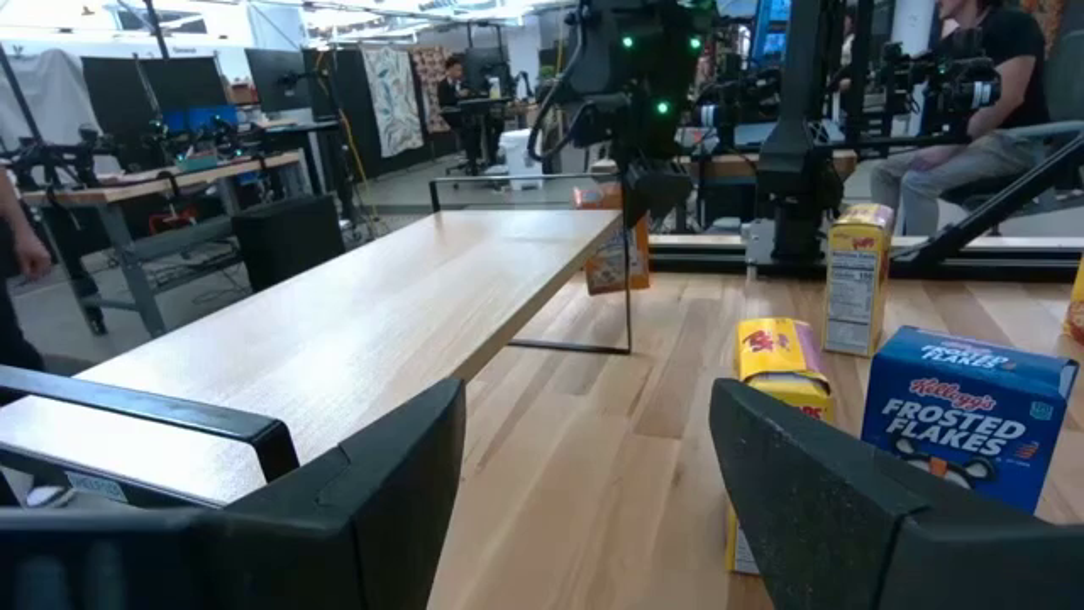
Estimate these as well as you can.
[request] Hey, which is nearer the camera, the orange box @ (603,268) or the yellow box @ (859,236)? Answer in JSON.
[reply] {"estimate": "yellow box"}
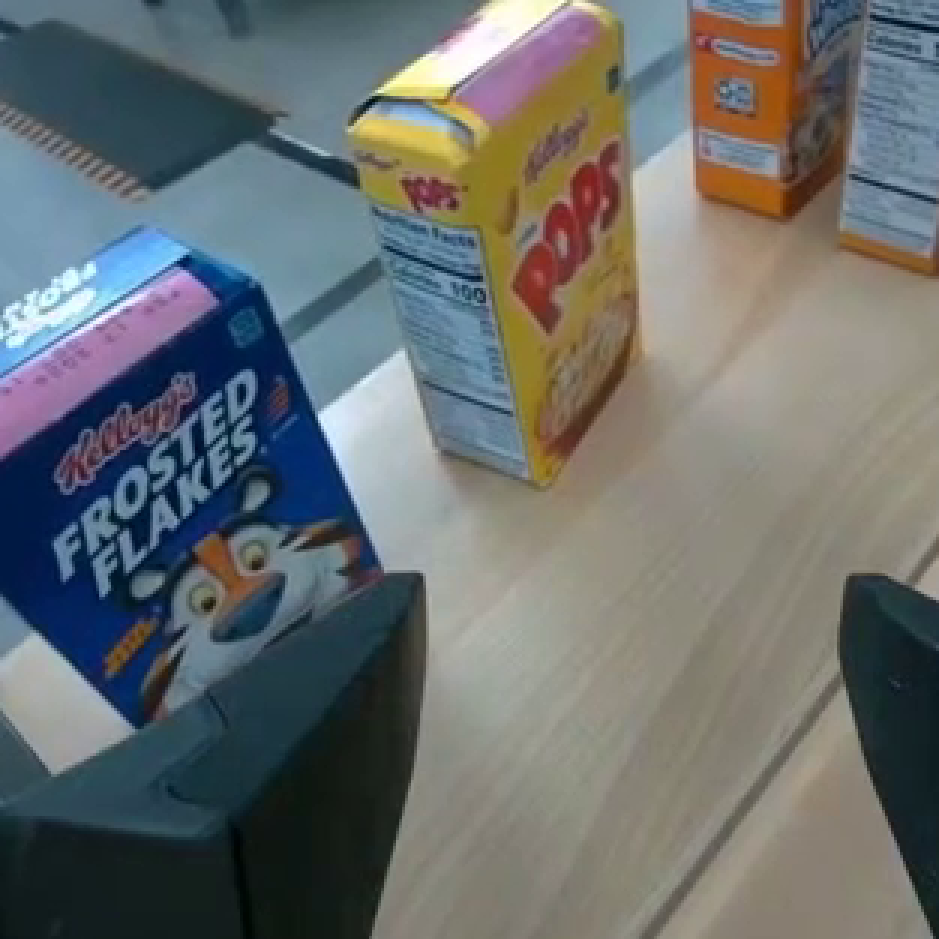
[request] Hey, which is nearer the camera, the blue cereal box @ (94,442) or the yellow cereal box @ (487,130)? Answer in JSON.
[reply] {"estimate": "blue cereal box"}
